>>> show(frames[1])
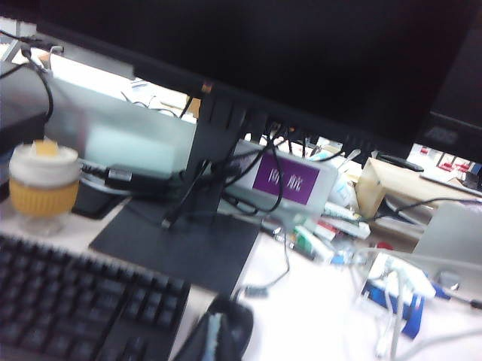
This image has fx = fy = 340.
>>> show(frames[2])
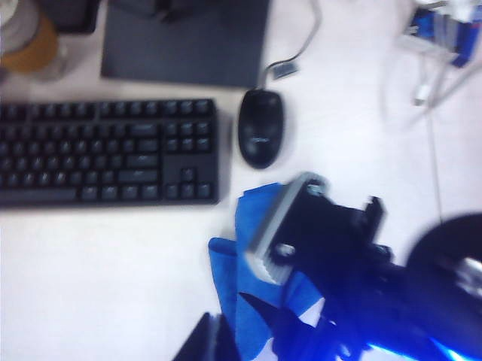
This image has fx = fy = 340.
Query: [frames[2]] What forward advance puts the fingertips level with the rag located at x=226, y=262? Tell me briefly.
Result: Looks like 24.2 centimeters.
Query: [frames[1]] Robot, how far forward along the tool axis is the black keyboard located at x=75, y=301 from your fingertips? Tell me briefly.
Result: 20.1 centimeters or so.
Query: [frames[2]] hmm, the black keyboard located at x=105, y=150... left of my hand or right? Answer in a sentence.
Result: For the black keyboard located at x=105, y=150, it's left.
